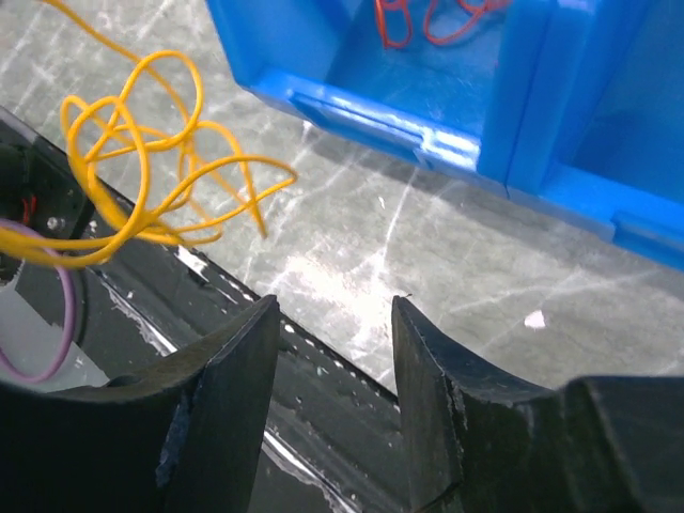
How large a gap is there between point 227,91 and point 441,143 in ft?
0.63

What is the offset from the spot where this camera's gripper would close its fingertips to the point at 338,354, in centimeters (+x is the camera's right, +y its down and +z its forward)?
(-0.2, 3.9, 9.5)

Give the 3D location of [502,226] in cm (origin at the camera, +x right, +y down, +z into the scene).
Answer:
(7.8, -1.5, 21.4)

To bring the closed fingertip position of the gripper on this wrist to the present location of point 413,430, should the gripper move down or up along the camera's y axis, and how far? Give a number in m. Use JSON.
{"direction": "down", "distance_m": 0.024}

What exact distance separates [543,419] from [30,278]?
443 mm

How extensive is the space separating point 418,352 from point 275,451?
0.628ft

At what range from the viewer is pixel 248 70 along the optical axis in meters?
0.21

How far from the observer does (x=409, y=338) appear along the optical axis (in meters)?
0.11

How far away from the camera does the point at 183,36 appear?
0.33m

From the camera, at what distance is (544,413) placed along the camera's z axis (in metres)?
0.04

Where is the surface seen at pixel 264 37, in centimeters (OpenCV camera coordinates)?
(-4.4, -11.1, 21.4)

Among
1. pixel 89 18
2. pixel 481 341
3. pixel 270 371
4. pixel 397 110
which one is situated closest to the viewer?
pixel 270 371

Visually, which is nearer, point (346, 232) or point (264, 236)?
point (346, 232)

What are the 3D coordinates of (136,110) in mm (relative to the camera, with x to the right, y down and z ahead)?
(-175, -118, 340)

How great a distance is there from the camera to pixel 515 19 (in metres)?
0.12

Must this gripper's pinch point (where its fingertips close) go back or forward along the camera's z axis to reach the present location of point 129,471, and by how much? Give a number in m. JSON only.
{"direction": "back", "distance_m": 0.093}

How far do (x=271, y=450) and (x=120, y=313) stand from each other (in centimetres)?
16.0

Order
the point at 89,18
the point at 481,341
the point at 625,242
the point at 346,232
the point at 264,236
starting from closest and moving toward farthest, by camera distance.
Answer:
the point at 625,242, the point at 481,341, the point at 346,232, the point at 264,236, the point at 89,18

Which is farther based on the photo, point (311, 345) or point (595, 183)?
point (311, 345)

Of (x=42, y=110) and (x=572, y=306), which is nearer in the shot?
(x=572, y=306)

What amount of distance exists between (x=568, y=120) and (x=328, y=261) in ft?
0.49

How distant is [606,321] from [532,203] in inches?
2.71

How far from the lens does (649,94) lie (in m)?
0.19

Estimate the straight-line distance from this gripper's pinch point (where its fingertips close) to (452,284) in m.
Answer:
0.09

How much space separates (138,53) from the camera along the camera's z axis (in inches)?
13.63

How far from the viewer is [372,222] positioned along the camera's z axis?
0.801 feet

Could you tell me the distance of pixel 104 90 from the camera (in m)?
0.36
